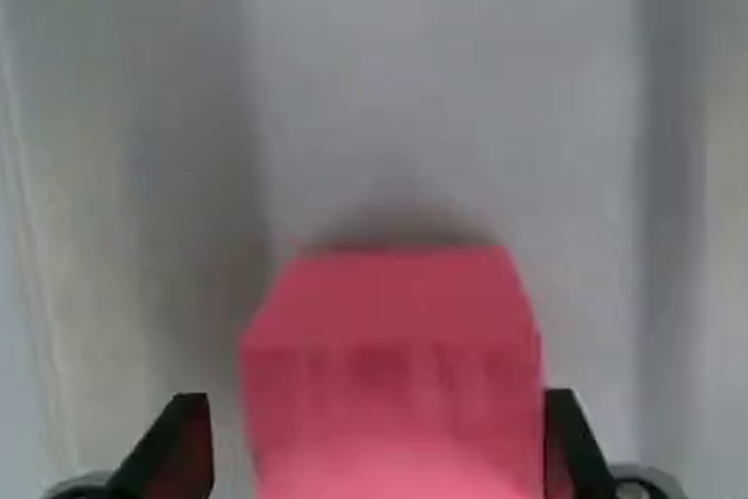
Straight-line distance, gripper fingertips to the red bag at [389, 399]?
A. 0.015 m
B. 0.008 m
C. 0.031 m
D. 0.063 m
C. 0.031 m

